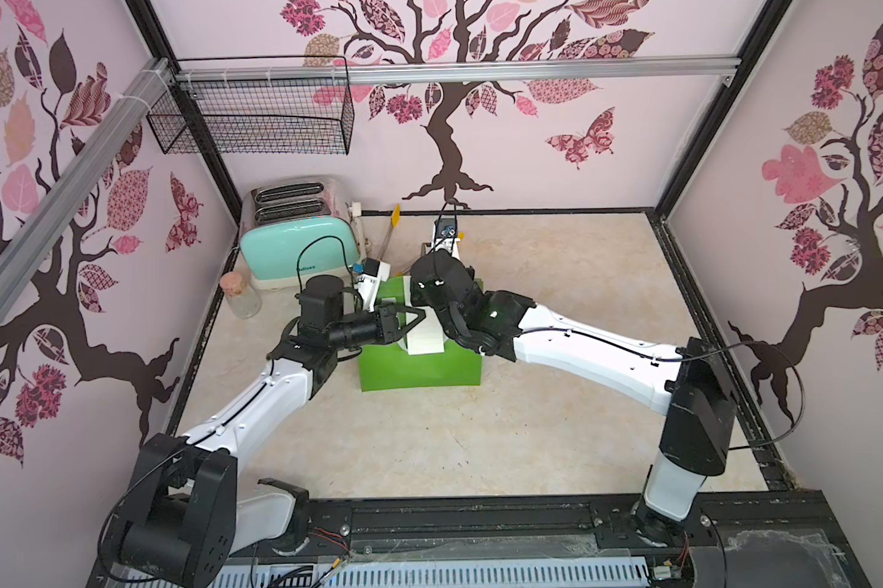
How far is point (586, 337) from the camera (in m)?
0.514
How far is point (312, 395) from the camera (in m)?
0.623
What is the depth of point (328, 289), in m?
0.662
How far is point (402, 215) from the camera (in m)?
1.226
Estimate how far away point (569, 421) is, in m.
0.877
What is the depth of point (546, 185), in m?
1.237
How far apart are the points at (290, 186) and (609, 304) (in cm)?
79.3
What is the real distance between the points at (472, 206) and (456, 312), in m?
0.718
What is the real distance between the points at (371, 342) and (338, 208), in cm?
39.6
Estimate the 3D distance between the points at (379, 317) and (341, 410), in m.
0.290
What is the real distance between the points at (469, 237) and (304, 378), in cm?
68.3
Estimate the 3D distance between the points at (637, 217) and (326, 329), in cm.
94.2
